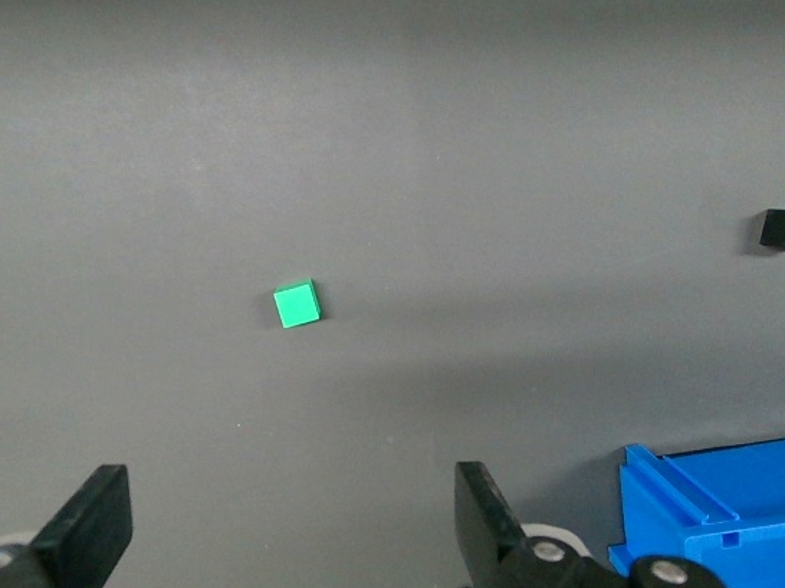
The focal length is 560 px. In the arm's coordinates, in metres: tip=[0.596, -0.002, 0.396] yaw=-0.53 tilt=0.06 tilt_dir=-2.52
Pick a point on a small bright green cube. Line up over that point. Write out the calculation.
Small bright green cube: at (298, 304)
Where the gripper would land: (330, 293)
Gap right in the picture ≈ -0.029 m
Gap up in the picture ≈ -0.006 m
Picture right, in the arm's axes = (cos(yaw), sin(yaw)) = (cos(-0.53), sin(-0.53)) = (0.863, -0.506)
Picture up, in the arm's axes = (-sin(yaw), cos(yaw)) = (0.506, 0.863)
Move = gap right × picture right + gap up × picture up = -0.029 × (0.863, -0.506) + (-0.006) × (0.506, 0.863) = (-0.028, 0.009) m
Target = tip + move = (0.596, -0.002) + (-0.028, 0.009) = (0.568, 0.007) m
Distance to move = √((-0.028)² + 0.009²) = 0.029 m
Lined up before moving (within 0.02 m)? 0.029 ≥ 0.02, so no
